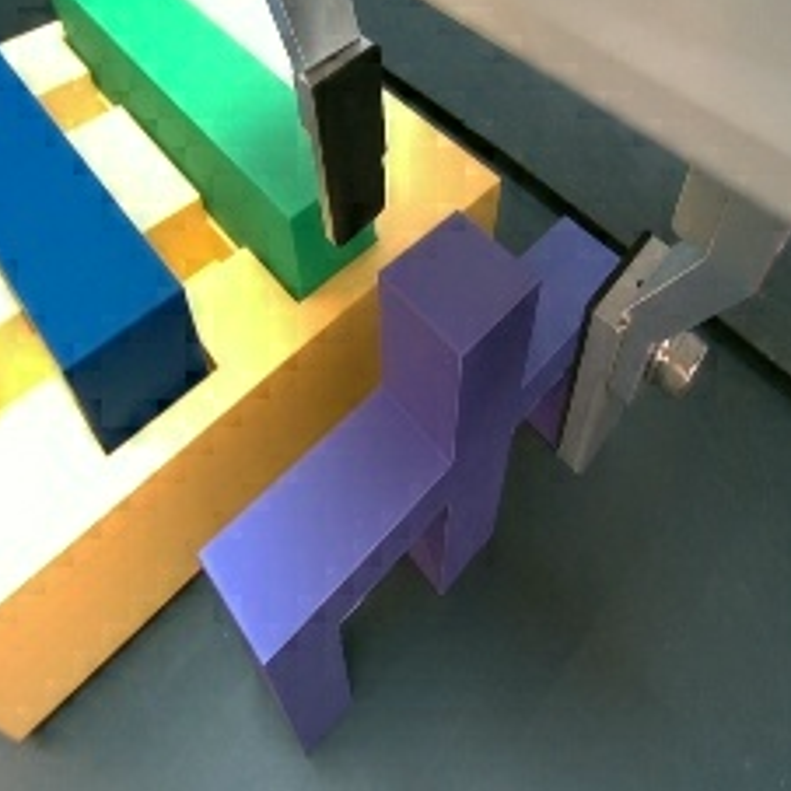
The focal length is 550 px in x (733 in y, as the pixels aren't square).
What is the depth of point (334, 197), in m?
0.148
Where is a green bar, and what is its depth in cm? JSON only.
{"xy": [236, 134], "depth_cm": 19.7}
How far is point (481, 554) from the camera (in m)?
0.215
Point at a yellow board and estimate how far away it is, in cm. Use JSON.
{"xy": [89, 544], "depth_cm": 15.7}
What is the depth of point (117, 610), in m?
0.179
